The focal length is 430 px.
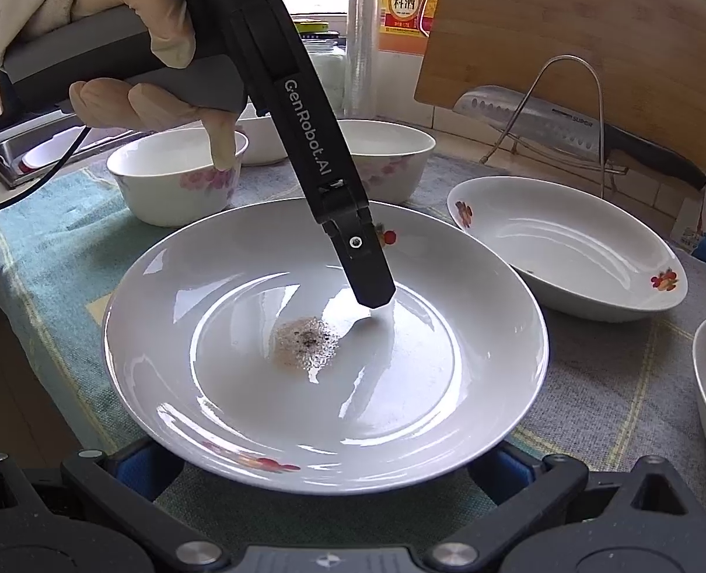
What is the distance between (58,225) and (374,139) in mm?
292

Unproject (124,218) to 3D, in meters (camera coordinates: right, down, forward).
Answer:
(-0.186, -0.060, 0.321)

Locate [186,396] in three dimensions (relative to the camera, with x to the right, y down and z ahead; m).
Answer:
(-0.059, 0.039, 0.144)

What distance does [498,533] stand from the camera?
5.9 centimetres

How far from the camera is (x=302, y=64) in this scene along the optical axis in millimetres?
129

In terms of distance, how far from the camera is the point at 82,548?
0.151 ft

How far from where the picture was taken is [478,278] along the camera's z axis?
0.190m

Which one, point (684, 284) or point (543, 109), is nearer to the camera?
point (684, 284)

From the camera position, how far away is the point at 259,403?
0.494 feet

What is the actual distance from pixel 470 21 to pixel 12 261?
1.764 ft

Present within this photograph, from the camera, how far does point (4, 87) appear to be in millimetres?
778

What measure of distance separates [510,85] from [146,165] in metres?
0.391

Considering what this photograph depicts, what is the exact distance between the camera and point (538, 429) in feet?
0.569

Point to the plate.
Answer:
(325, 336)

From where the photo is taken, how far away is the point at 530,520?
0.062 m

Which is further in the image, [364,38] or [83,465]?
[364,38]

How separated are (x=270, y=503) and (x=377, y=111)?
61.9 centimetres

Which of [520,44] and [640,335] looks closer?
[640,335]
